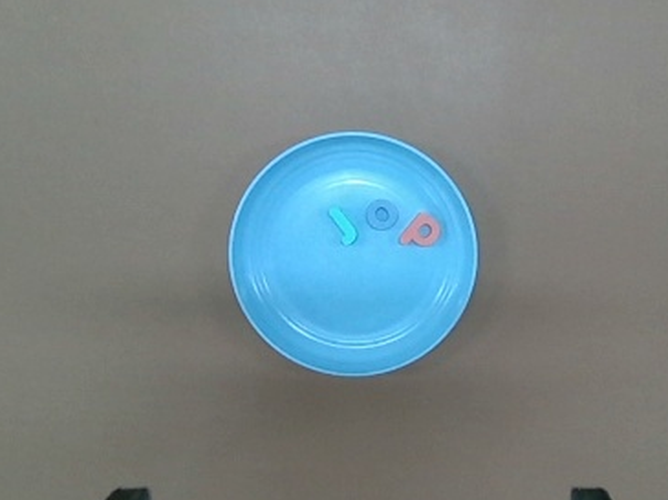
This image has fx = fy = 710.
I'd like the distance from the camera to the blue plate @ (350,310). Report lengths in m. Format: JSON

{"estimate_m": 0.589}

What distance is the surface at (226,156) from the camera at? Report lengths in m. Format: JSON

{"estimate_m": 0.585}

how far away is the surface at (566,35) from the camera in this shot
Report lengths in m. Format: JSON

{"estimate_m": 0.556}

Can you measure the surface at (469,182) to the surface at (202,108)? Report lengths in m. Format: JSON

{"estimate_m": 0.224}

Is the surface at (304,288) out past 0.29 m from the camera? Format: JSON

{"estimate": true}

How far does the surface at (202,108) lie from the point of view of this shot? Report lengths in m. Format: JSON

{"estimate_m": 0.580}

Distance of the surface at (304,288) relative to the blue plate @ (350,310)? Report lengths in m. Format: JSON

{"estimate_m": 0.042}

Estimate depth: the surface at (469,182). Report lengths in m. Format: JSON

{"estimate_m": 0.578}

